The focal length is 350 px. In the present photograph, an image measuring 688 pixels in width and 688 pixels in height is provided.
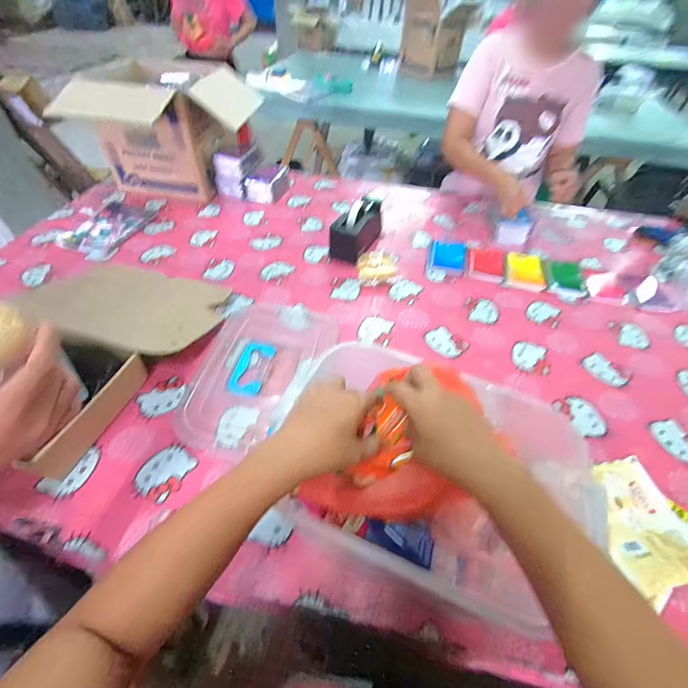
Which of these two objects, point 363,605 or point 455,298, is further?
point 455,298

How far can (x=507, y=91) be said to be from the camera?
101.0cm

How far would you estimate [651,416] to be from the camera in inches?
25.06

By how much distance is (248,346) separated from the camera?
69.6 centimetres

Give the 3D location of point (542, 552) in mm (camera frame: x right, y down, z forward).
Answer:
(151, 158, 266)

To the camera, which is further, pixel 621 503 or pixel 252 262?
pixel 252 262

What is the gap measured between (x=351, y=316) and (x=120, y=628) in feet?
2.022

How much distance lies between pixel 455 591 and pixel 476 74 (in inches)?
50.06

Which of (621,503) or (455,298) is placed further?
(455,298)

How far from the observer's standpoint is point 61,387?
308 mm

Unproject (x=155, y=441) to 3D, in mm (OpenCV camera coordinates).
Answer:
(-304, 157, 565)

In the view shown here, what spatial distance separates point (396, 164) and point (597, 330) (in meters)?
2.199

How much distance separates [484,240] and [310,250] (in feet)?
1.722

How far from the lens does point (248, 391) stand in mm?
635

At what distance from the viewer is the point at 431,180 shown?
8.255 ft

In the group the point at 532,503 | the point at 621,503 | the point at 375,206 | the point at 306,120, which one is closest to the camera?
the point at 532,503

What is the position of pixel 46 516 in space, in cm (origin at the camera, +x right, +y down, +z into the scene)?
(-41.6, 24.0, 48.9)

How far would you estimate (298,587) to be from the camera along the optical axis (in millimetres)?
450

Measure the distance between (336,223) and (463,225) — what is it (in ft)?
1.459

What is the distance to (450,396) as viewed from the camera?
12.75 inches

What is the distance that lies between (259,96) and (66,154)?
1012 millimetres

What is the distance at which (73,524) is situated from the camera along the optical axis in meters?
0.483

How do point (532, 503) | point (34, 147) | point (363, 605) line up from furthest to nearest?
point (34, 147) > point (363, 605) > point (532, 503)
